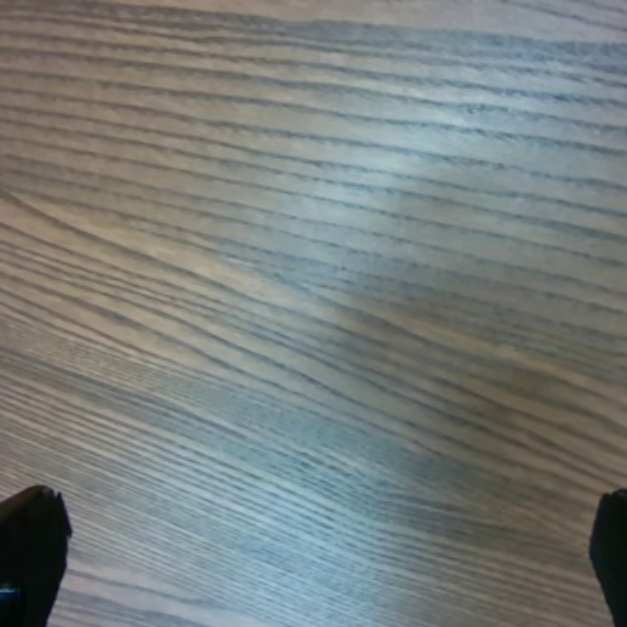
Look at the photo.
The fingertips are 14.4 cm off the table.
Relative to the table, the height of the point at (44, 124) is 0.0 cm.
